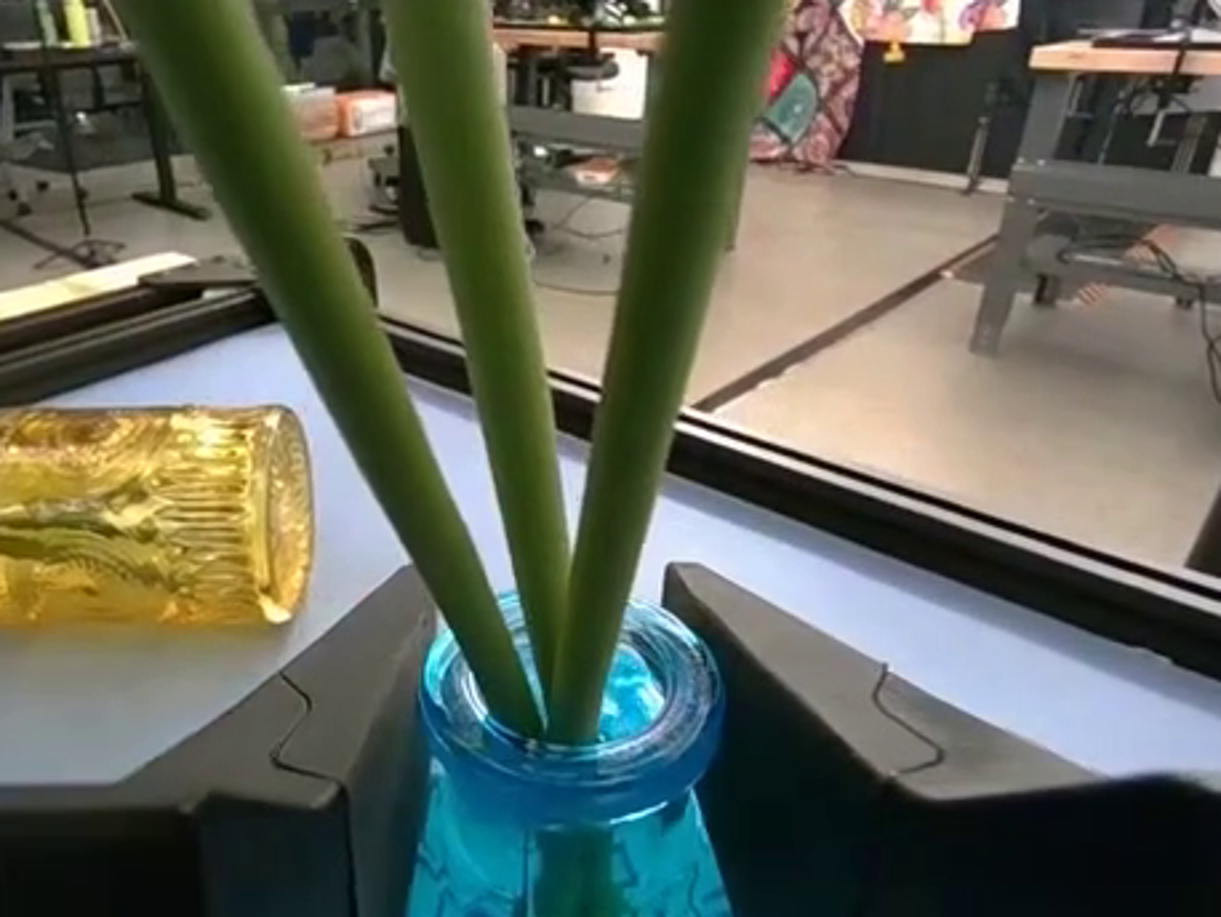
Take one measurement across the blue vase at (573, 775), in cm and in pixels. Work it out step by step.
Real size ~ 2.6 cm
Edges: (433, 775), (702, 775)
Apparent size = 702 - 433 = 269 px
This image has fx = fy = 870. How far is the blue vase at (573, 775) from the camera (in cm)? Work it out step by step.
Distance = focal length * real size / apparent size = 870 * 2.6 / 269 = 8.4 cm
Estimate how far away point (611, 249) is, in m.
3.410
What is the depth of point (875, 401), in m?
2.231
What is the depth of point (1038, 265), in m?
2.508
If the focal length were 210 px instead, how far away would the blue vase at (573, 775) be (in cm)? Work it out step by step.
Distance = focal length * real size / apparent size = 210 * 2.6 / 269 = 2.0 cm
